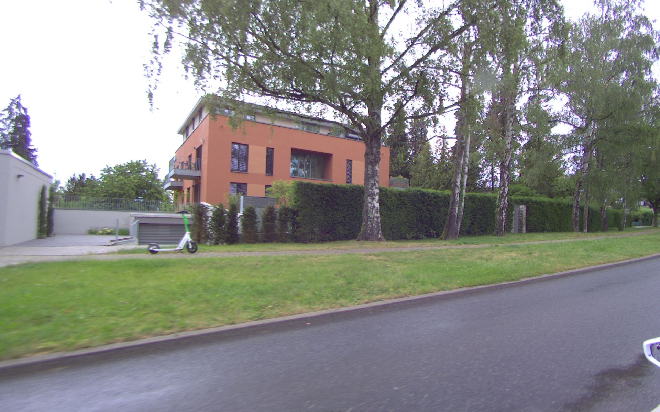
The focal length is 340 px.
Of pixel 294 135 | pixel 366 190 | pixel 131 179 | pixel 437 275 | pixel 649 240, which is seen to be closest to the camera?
pixel 437 275

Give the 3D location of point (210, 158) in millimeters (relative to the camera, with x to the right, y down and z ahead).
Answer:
(-9101, -3587, 25297)

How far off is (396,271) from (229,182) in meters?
21.4

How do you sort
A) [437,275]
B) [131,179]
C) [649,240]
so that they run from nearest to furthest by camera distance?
[437,275] < [649,240] < [131,179]

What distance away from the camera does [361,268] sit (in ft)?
24.0

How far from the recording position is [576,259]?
9439mm

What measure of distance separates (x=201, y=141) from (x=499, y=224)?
2172 cm

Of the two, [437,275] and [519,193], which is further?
[519,193]

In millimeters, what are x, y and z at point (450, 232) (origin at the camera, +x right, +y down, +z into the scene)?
(5817, 1159, 16708)

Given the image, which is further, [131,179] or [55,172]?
[131,179]

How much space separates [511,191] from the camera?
94.6ft

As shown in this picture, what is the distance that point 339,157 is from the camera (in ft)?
104

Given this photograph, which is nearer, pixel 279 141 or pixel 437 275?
pixel 437 275

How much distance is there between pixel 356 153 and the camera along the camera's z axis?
32.7 metres

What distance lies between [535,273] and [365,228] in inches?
285

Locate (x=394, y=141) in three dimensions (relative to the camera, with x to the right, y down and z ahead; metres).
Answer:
(8.92, -9.24, 48.80)

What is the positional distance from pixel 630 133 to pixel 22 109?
60.3m

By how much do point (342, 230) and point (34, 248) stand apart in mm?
11206

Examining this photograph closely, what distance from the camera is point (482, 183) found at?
3532cm

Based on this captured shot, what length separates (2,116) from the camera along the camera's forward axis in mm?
41104

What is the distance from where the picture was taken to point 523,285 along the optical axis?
6.84m

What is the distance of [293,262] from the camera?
7.57 m

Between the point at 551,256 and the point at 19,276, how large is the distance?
1238 centimetres
